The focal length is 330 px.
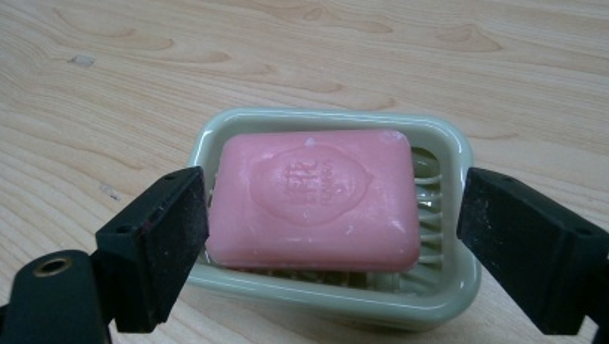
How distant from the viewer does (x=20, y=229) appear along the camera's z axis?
18.1cm

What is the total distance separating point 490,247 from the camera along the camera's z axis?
84 mm

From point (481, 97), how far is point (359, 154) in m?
0.104

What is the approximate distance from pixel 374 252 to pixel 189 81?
17.2 cm

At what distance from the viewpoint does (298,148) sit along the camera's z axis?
0.127 metres

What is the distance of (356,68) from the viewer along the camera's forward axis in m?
0.204

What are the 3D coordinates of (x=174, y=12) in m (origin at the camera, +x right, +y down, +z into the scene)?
(-0.103, -0.126, 0.257)

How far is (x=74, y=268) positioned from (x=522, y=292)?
0.309 feet

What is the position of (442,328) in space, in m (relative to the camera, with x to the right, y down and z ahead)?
(0.056, 0.064, 0.131)

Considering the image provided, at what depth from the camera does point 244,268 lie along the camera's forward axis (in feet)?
0.396

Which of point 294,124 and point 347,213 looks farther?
point 294,124

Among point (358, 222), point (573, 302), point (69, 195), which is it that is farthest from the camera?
point (69, 195)

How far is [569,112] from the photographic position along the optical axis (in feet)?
0.558

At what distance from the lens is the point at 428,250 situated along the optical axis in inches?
4.78

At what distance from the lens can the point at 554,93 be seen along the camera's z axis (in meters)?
0.177

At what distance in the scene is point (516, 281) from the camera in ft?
0.245

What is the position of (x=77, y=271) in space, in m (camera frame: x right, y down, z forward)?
(-0.042, 0.018, 0.060)

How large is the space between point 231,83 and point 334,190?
0.129m

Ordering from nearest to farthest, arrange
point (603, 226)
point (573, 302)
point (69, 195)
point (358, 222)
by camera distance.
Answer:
point (573, 302)
point (358, 222)
point (603, 226)
point (69, 195)

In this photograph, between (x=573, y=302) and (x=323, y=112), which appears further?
(x=323, y=112)

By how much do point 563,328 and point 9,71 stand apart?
0.354 meters

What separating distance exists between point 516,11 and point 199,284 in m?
0.246
